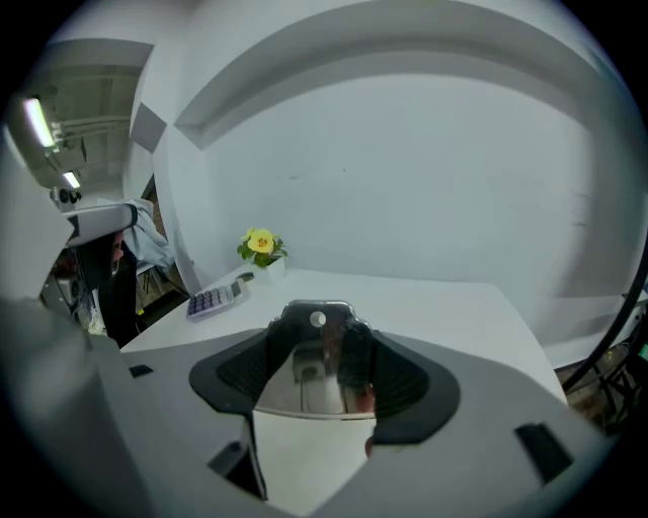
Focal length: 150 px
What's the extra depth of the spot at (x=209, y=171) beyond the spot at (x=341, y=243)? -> Approximately 9.8 centimetres.
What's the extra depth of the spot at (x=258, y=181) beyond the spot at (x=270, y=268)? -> Approximately 16.8 centimetres.
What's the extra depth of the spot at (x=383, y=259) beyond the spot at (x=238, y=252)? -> Approximately 13.9 centimetres.
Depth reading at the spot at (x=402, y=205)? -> Looks like 39.2 centimetres.
